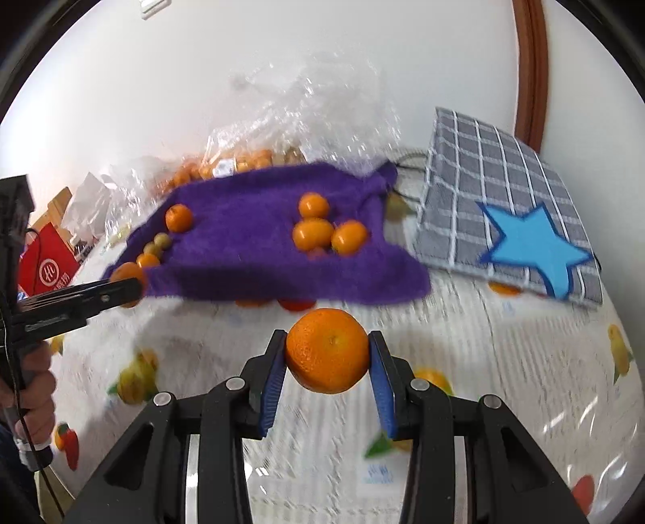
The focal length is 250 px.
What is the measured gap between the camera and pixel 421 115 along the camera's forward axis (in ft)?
1.37

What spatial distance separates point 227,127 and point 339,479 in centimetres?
56.4

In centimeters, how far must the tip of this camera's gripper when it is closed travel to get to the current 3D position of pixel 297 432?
7.1

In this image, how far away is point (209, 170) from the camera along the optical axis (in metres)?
0.44

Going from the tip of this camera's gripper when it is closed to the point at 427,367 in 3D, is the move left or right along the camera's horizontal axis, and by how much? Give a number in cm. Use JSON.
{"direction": "right", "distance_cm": 7.2}

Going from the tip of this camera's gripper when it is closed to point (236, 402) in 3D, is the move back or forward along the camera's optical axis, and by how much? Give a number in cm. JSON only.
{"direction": "back", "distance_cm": 6.0}

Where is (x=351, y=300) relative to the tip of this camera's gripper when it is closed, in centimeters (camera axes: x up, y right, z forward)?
(1.5, 2.0, 7.4)

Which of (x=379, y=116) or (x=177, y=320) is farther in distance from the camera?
(x=379, y=116)

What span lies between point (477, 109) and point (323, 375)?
1.935 feet

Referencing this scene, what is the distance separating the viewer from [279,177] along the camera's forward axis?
0.35 metres

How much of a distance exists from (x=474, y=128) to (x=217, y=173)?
47.1 cm

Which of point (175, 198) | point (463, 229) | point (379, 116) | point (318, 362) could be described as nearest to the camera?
point (318, 362)

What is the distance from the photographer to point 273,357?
93 mm

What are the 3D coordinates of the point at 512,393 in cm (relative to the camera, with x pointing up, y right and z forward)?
(-8.8, 13.7, 12.9)

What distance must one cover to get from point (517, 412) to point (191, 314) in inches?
11.63

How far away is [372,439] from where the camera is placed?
0.13 metres

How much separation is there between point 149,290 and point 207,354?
0.12 metres

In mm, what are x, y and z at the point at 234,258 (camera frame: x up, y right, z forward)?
(17, -101, 261)

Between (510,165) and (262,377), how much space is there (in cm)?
39.6

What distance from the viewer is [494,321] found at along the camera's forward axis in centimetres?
17.3

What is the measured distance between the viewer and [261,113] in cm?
40.1

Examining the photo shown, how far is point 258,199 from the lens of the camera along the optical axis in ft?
1.13

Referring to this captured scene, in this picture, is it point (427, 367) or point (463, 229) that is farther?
point (463, 229)

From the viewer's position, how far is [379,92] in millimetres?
246

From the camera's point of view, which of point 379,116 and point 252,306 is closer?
point 252,306

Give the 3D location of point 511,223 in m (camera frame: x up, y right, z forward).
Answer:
(0.058, 0.211, 0.223)

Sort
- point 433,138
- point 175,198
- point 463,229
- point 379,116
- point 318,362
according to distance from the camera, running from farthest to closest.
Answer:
1. point 175,198
2. point 433,138
3. point 379,116
4. point 463,229
5. point 318,362
